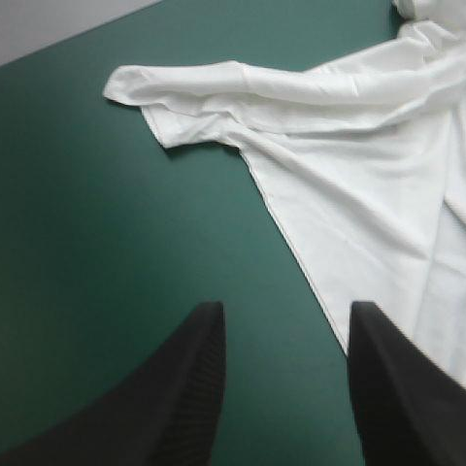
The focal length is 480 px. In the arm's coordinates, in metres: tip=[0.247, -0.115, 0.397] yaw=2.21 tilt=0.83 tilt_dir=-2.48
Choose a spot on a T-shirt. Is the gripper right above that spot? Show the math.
T-shirt: pixel (415, 184)
Spot straight below the gripper: (304, 418)
Gap right in the picture: about 0.126 m
Gap up in the picture: about 0.222 m
Picture right, in the arm's axes = (cos(yaw), sin(yaw)) = (cos(2.21), sin(2.21)) = (-0.597, 0.803)
Picture up, in the arm's axes = (-sin(yaw), cos(yaw)) = (-0.803, -0.597)
Move = gap right * picture right + gap up * picture up = 0.126 * (-0.597, 0.803) + 0.222 * (-0.803, -0.597) = (-0.253, -0.031) m
Target = tip + move = (0.247, -0.115) + (-0.253, -0.031) = (-0.006, -0.146) m
Distance to move = sqrt((-0.253)^2 + (-0.031)^2) = 0.255 m
Lined up (within 0.02 m)? 0.255 >= 0.02, so no
